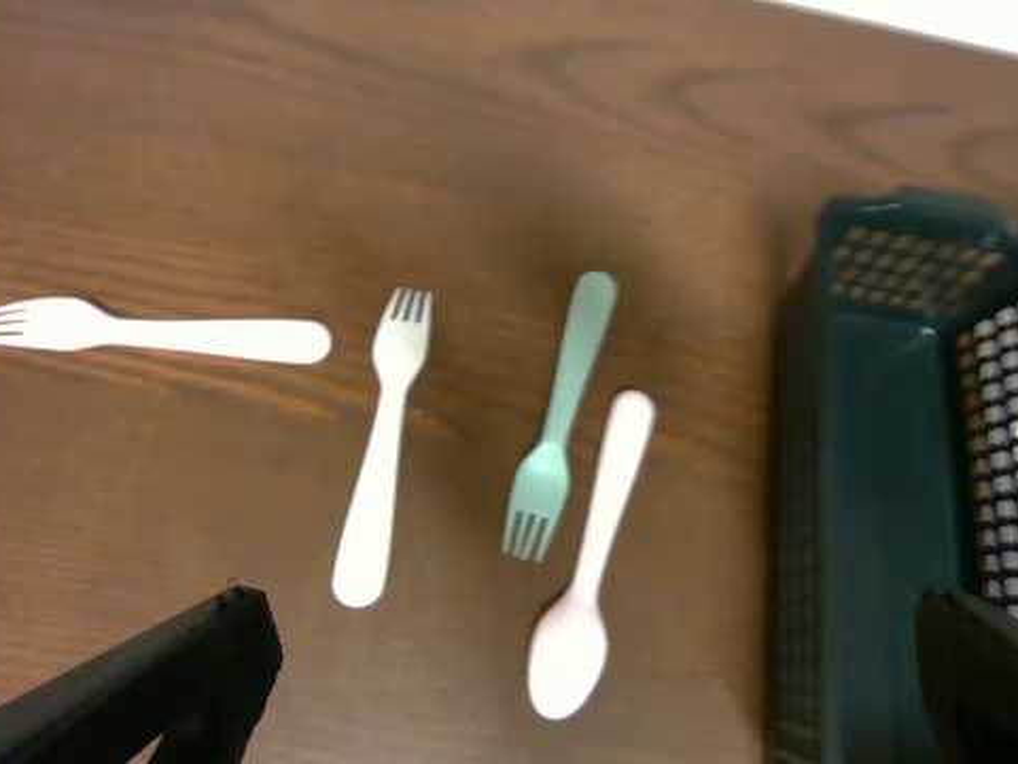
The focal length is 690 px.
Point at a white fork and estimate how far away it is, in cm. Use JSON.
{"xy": [406, 325], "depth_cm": 35.4}
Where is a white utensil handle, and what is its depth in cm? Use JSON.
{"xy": [367, 529], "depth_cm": 32.0}
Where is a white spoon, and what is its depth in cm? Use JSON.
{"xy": [567, 661], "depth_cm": 31.0}
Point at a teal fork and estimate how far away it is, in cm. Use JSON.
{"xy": [537, 497], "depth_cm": 33.5}
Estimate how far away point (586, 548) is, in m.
0.333
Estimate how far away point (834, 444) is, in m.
0.279
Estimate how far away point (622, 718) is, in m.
0.310
